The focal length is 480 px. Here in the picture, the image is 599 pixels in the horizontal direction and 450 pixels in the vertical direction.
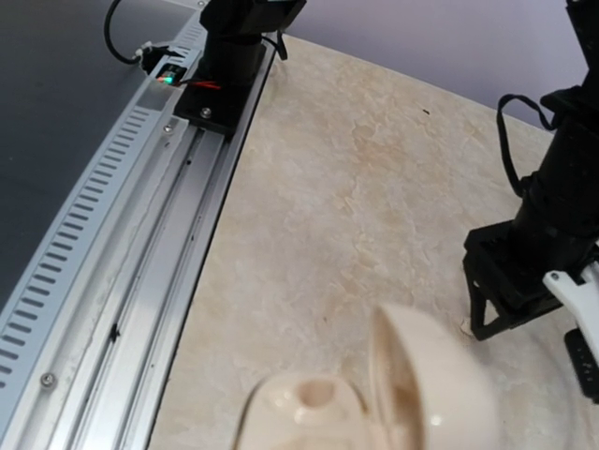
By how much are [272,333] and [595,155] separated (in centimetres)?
25.5

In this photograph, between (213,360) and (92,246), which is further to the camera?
(92,246)

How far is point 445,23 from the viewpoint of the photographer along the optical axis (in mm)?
683

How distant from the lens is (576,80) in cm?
71.8

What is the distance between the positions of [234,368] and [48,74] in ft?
1.26

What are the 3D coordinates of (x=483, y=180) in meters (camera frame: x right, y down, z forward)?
(0.239, -0.057, 0.581)

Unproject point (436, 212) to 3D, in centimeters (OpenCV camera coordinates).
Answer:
(15.6, -1.4, 51.3)

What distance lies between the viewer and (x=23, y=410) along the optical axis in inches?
10.73

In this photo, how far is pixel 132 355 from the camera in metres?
0.32

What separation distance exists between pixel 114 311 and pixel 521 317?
0.29 metres

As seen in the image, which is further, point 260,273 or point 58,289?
point 260,273

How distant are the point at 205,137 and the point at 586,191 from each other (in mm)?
360

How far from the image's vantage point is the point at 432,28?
2.270ft

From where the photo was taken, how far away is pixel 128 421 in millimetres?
291

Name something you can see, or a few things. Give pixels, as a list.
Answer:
- case [309, 412]

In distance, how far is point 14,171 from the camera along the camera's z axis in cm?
38.8

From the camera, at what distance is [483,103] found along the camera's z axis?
77.6 centimetres

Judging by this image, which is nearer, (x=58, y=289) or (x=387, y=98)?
(x=58, y=289)
